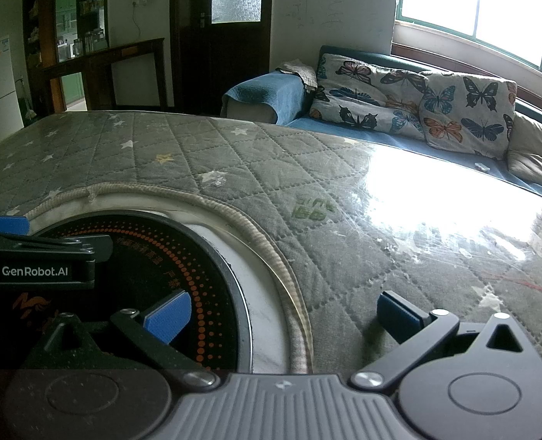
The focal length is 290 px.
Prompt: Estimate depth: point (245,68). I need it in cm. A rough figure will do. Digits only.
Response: 194

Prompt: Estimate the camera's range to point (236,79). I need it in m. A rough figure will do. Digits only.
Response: 2.01

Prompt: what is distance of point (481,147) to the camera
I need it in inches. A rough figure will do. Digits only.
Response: 45

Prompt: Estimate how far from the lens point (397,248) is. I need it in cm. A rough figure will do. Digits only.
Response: 19

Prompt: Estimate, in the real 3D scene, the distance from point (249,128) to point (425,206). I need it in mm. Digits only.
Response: 235

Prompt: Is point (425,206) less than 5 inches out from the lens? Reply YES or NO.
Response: NO

